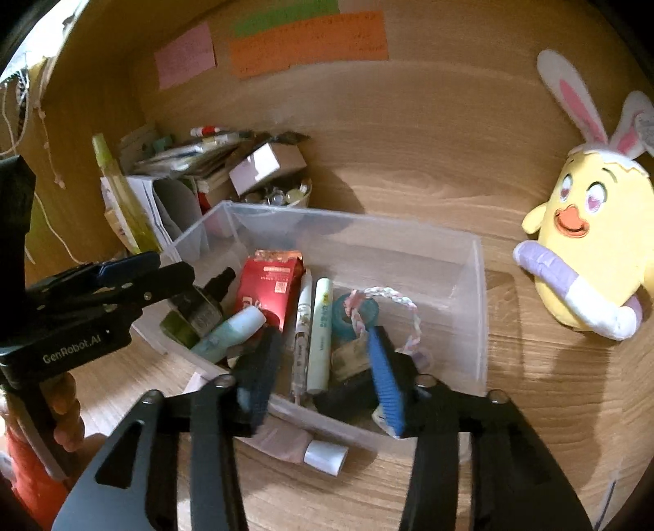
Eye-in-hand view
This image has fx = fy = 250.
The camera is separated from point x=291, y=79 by 24.5 cm.
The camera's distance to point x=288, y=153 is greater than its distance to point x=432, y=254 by 8.7 cm.
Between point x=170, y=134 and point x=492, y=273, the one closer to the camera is point x=492, y=273.
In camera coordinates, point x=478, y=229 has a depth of 28.2 cm.
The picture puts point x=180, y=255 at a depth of 21.4 cm.
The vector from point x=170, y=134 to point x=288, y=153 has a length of 28.0 cm.
